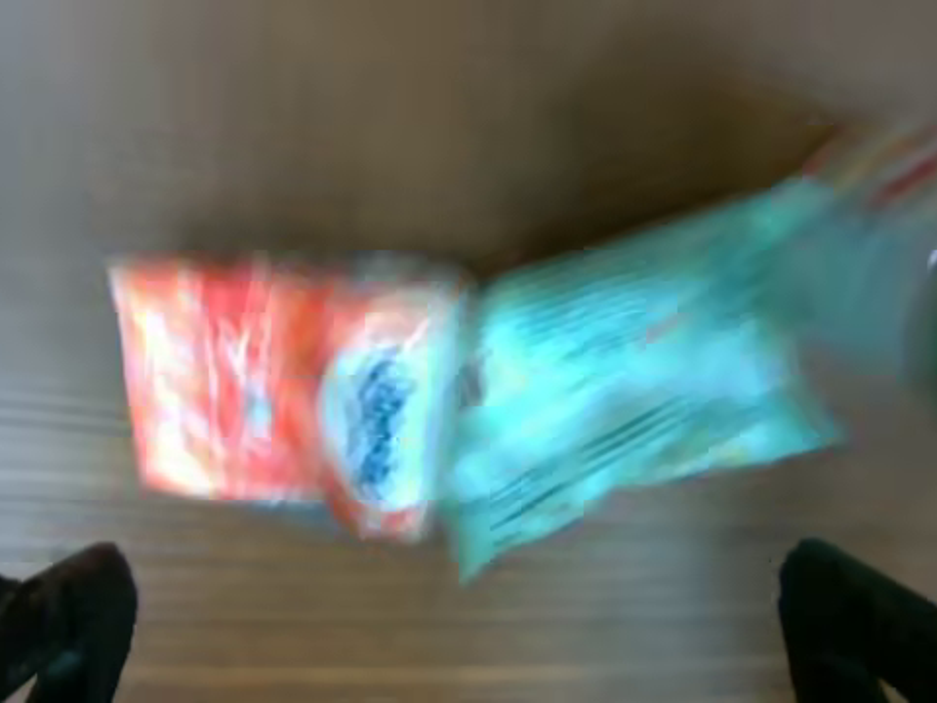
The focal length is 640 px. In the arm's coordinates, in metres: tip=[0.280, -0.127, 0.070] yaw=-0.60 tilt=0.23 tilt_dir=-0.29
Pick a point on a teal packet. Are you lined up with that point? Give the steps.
Teal packet: pixel (635, 393)
Where the gripper would land: (408, 423)
Error right in the picture ≈ 0.062 m
Error up in the picture ≈ -0.005 m, after correcting for the viewing angle (in raw pixels, the point is above the landing spot)
Picture right, in the arm's axes = (cos(yaw), sin(yaw)) = (cos(-0.60), sin(-0.60)) = (0.825, -0.565)
Picture up, in the arm's axes = (-sin(yaw), cos(yaw)) = (0.565, 0.825)
Move = error right × picture right + error up × picture up = 0.062 × (0.825, -0.565) + (-0.005) × (0.565, 0.825) = (0.048, -0.039) m
Target = tip + move = (0.280, -0.127) + (0.048, -0.039) = (0.328, -0.166) m
Length of the move = √(0.048² + (-0.039)²) = 0.062 m
Lined up (within 0.02 m)? 0.062 ≥ 0.02, so no
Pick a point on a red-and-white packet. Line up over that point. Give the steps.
Red-and-white packet: pixel (254, 399)
Where the gripper would land: (408, 423)
Error right in the picture ≈ -0.033 m
Error up in the picture ≈ 0.005 m
Picture right, in the arm's axes = (cos(yaw), sin(yaw)) = (cos(-0.60), sin(-0.60)) = (0.825, -0.565)
Picture up, in the arm's axes = (-sin(yaw), cos(yaw)) = (0.565, 0.825)
Move = error right × picture right + error up × picture up = -0.033 × (0.825, -0.565) + 0.005 × (0.565, 0.825) = (-0.024, 0.023) m
Target = tip + move = (0.280, -0.127) + (-0.024, 0.023) = (0.256, -0.104) m
Length of the move = √((-0.024)² + 0.023²) = 0.033 m
Already lined up (within 0.02 m)? 0.033 ≥ 0.02, so no
